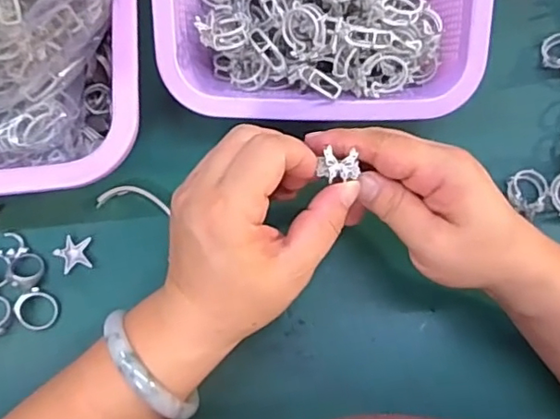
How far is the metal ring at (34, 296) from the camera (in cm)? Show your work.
Edges: (12, 310), (60, 310)
Physical span ≈ 3.0 cm
Span in pixels = 60 − 12 = 48 px
Focal length ≈ 560 px
Depth = focal length × physical span / span in pixels = 560 × 3.0 / 48 = 35.0 cm
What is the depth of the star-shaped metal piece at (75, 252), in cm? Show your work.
Edges: (68, 234), (68, 274)
Physical span ≈ 2.6 cm
Span in pixels = 274 − 234 = 40 px
Depth = focal length × physical span / span in pixels = 560 × 2.6 / 40 = 36.4 cm
